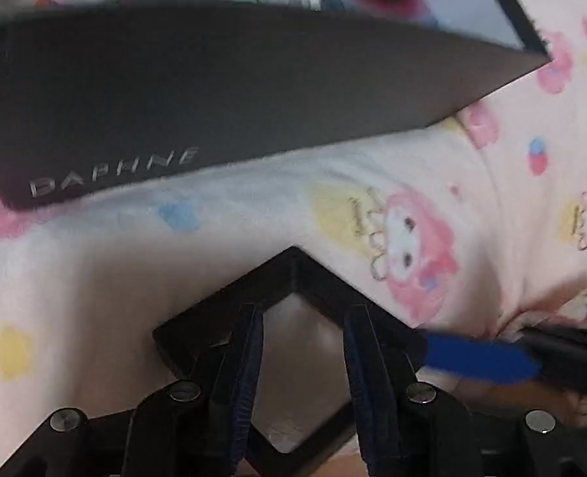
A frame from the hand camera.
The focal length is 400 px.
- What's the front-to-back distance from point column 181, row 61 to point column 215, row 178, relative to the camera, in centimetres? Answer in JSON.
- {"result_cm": 7.9}
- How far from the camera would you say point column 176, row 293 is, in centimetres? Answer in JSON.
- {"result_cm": 14.6}
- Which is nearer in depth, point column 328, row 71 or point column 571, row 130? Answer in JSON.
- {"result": "point column 328, row 71"}
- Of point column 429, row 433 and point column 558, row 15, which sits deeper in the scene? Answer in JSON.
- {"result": "point column 558, row 15"}
